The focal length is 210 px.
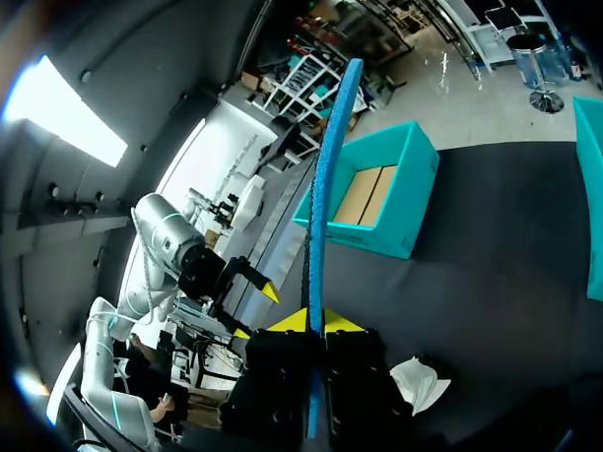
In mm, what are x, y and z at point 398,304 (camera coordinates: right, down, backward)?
(196, 161, -367)

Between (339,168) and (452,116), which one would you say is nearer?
(339,168)

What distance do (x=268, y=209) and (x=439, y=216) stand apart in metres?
1.357

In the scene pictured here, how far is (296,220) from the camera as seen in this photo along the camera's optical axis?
2.123 feet

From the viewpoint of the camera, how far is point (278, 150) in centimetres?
323.5

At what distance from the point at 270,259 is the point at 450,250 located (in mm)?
905

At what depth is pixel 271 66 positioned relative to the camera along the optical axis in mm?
2779

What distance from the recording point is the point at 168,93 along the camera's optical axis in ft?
9.646

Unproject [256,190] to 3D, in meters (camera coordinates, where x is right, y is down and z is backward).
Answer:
(-0.458, -0.361, -2.058)

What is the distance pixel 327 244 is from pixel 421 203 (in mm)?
360

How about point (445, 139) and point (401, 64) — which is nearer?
point (445, 139)

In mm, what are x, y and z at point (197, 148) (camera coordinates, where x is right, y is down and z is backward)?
(-2425, -1802, -4127)

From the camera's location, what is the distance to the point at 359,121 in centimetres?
313.5

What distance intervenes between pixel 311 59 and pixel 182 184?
363.4 centimetres

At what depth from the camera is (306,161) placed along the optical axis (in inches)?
57.12

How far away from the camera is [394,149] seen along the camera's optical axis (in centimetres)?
52.1

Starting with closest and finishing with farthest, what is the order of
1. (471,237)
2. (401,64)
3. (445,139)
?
1. (471,237)
2. (445,139)
3. (401,64)

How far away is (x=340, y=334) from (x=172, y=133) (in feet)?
16.921

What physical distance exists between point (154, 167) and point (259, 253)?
4151 millimetres

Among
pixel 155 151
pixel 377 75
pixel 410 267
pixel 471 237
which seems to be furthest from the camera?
pixel 155 151

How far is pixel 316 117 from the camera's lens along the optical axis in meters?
4.194

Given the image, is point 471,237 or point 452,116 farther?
point 452,116

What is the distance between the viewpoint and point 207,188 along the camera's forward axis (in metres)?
4.312
